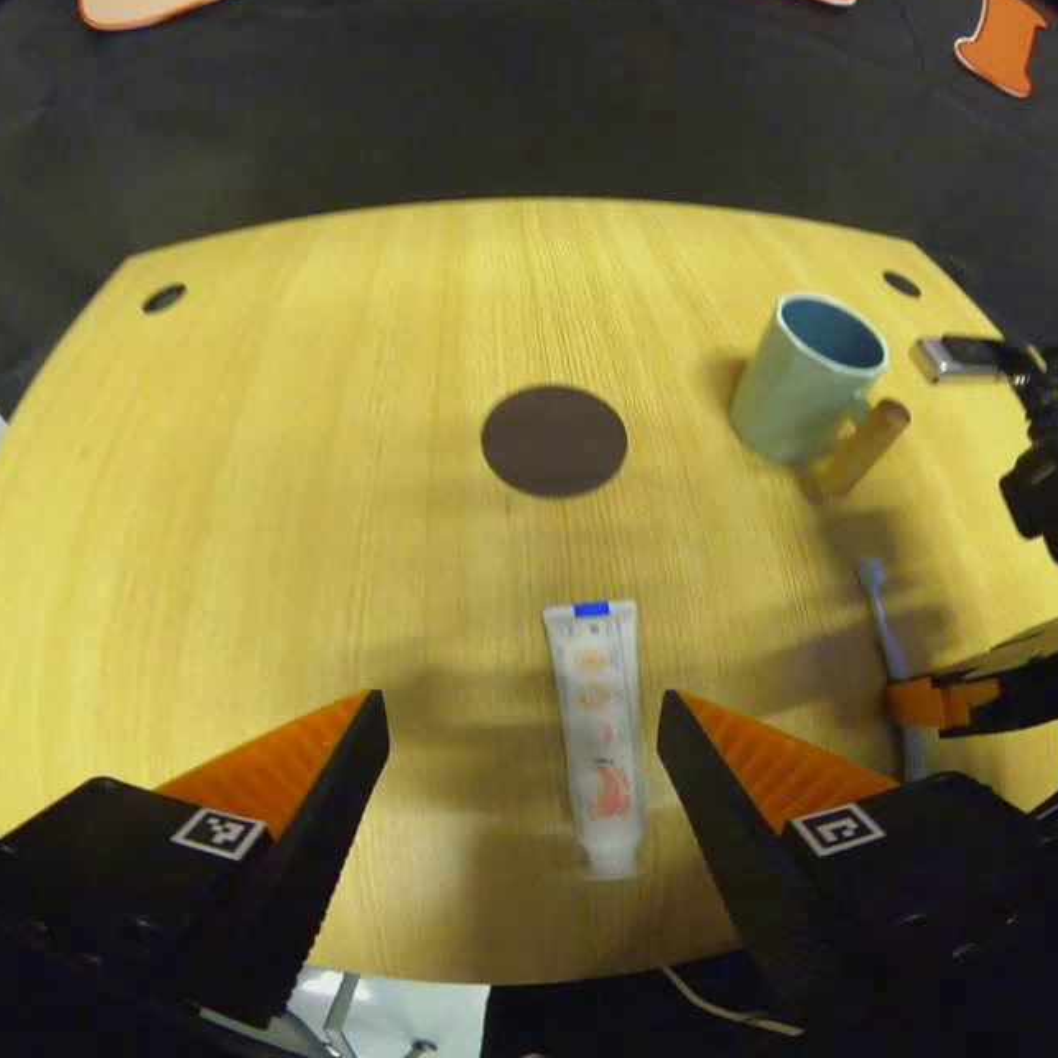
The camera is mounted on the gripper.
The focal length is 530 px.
**Question:** Viewed upside down, would the pale green cup look lower in the photo than the white toothpaste tube?
**Answer:** Yes.

**Question:** Would a depth camera at this viewpoint give the pale green cup a lesser depth reading than the white toothpaste tube?
**Answer:** No.

**Question:** Scanning the image column by column from left to right, which do you reach first, the wooden handle or the white toothpaste tube?
**Answer:** The white toothpaste tube.

**Question:** Is the wooden handle closer to the image's left edge than to its right edge?
**Answer:** No.

**Question:** Moving the center of a region of interest from the white toothpaste tube over to the pale green cup, is the horizontal move to the right or left?
**Answer:** Right.

